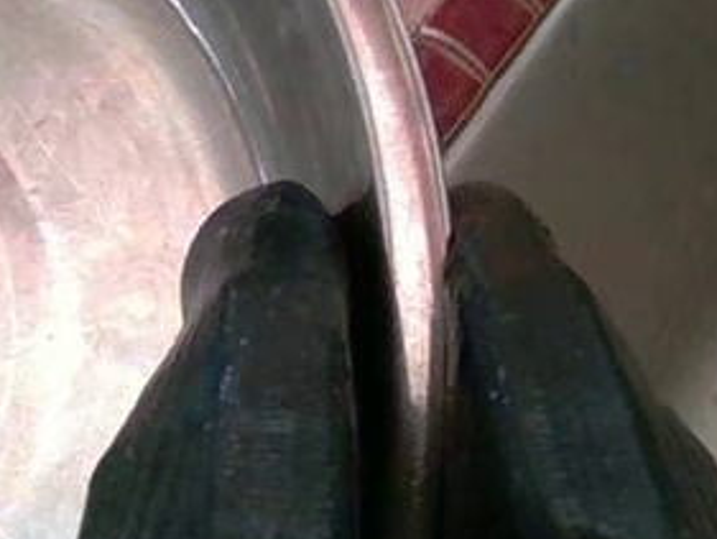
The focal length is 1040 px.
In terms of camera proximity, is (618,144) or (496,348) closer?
(496,348)

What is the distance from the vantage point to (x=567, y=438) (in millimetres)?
65

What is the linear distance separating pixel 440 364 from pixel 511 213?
0.047ft

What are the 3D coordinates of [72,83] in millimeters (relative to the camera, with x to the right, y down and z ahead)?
(-36, -24, 127)

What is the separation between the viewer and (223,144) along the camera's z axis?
0.394 ft

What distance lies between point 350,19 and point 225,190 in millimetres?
38

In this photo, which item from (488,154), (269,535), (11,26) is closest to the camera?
(269,535)

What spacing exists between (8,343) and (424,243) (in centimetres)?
6.4

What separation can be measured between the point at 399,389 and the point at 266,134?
0.044 meters

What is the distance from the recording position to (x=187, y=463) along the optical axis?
62mm

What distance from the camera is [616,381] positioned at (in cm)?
6.8

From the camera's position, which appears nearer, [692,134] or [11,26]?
[11,26]

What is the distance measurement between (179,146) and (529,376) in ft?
0.219

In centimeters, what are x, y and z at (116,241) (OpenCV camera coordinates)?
(-2.9, -0.3, 12.3)

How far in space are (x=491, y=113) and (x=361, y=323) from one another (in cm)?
13.3

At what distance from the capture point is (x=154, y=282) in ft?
0.395

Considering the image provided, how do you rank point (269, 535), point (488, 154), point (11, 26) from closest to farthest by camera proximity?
point (269, 535) < point (11, 26) < point (488, 154)

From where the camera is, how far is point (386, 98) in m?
0.085

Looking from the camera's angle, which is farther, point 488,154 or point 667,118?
point 667,118

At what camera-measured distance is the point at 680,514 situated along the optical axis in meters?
0.062

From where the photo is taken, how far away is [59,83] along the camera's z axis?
128 mm

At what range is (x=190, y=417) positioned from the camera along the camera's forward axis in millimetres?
65

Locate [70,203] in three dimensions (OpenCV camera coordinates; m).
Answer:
(-0.036, -0.008, 0.125)
